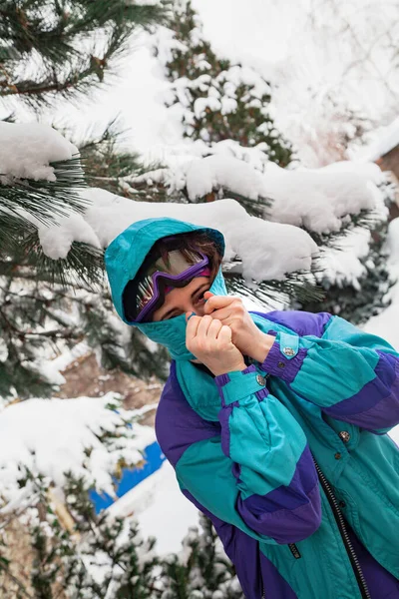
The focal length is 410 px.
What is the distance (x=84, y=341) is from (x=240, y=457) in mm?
2700

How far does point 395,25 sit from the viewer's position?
11.8 meters

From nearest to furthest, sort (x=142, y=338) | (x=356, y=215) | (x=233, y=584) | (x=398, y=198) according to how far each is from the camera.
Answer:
1. (x=356, y=215)
2. (x=233, y=584)
3. (x=142, y=338)
4. (x=398, y=198)

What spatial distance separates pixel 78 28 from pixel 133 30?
0.28 meters

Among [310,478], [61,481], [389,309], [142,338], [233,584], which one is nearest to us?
[310,478]

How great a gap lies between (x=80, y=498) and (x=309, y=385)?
2479 mm

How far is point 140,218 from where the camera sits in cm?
118

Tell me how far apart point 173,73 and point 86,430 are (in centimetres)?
763

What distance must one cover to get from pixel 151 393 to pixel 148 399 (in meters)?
0.16

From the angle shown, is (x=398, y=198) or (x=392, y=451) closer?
(x=392, y=451)

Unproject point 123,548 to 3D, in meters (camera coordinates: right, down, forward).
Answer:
(-0.42, 1.36, 2.26)

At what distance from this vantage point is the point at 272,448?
844 millimetres

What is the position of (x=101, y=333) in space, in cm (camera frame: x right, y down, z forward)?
(-74, 26, 310)

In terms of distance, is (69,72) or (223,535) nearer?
(223,535)

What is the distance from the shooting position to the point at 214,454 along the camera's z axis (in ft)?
3.09

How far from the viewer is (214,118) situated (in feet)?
24.7

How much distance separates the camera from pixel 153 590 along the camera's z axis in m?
2.14

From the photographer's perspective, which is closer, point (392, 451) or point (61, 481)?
point (392, 451)

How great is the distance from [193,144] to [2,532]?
609 cm

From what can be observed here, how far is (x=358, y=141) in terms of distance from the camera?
12.2 metres

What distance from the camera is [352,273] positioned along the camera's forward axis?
5082 mm

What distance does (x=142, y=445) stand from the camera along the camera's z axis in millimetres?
3012

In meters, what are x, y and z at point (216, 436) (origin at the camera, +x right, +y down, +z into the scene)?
(0.04, 0.32, 0.97)
